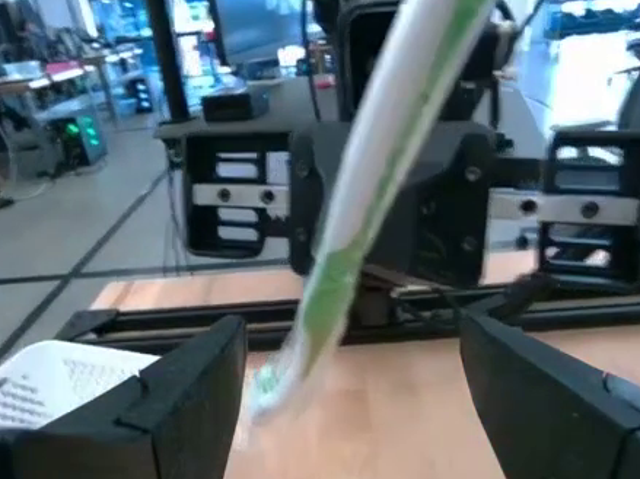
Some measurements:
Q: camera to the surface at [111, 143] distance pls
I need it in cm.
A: It's 493.8 cm away.
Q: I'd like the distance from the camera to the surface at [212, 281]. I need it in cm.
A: The surface at [212, 281] sits about 66.5 cm away.
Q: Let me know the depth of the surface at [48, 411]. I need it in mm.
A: 440 mm.
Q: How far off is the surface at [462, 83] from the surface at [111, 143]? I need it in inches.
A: Somewhere around 210.3 in.
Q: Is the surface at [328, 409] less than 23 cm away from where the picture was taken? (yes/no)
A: no
